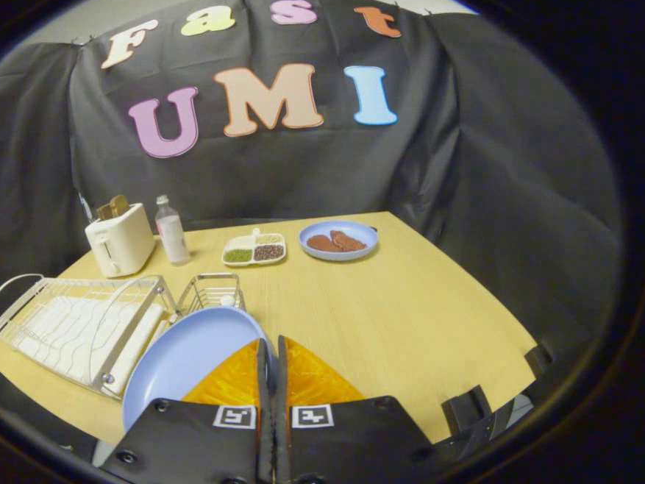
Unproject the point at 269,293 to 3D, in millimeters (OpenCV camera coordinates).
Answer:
(-96, 109, 428)

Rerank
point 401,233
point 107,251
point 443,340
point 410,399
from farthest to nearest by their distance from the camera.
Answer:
point 401,233 > point 107,251 > point 443,340 > point 410,399

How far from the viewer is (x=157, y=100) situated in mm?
574

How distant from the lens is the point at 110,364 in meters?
0.157

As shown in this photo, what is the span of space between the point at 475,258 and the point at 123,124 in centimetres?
148.9

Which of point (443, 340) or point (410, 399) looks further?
point (443, 340)

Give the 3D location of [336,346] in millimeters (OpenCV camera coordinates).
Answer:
(26, 171, 319)

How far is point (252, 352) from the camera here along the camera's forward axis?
112 millimetres

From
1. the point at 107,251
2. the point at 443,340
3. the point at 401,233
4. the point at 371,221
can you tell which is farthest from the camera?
the point at 371,221

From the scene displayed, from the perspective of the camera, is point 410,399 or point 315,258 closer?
point 410,399

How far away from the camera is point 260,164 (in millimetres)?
752

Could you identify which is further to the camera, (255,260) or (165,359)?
(255,260)

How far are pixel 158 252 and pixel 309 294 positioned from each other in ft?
1.507

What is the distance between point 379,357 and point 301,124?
0.764 m

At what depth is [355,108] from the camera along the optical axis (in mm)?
701

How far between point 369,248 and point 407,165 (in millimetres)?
475

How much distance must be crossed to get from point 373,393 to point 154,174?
969mm

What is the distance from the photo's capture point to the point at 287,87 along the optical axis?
2.108 ft

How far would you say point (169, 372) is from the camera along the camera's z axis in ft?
0.512

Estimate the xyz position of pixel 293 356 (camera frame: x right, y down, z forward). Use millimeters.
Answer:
(-13, 68, 112)

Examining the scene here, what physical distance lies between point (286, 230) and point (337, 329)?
15.32 inches

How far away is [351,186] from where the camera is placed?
0.811 meters

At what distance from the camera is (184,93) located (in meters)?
0.588
